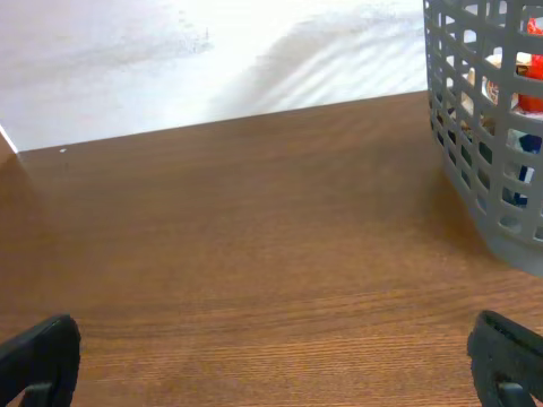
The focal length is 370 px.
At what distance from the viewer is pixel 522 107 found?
0.689ft

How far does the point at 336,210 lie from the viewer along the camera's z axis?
0.385m

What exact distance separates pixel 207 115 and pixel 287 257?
0.376 m

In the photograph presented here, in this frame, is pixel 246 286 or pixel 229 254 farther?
pixel 229 254

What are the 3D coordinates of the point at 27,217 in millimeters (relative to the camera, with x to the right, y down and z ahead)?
(-321, 19, 496)

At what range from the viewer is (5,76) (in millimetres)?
618

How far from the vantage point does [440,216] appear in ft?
1.136

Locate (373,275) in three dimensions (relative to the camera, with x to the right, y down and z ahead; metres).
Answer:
(0.087, 0.061, 0.307)

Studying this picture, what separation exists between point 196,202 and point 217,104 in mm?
241

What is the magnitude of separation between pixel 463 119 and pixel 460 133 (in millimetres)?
16

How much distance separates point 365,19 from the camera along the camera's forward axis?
1.728 ft

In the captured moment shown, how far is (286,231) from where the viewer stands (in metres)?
0.373

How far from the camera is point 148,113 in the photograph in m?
0.641

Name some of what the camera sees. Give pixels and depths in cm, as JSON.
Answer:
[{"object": "white wall", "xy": [208, 57], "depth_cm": 57.6}]

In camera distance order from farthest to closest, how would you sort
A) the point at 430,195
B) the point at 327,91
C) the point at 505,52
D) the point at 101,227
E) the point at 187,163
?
the point at 327,91
the point at 187,163
the point at 101,227
the point at 430,195
the point at 505,52

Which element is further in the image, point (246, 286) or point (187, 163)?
point (187, 163)

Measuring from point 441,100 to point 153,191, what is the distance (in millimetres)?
358

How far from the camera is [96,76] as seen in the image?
0.608 meters
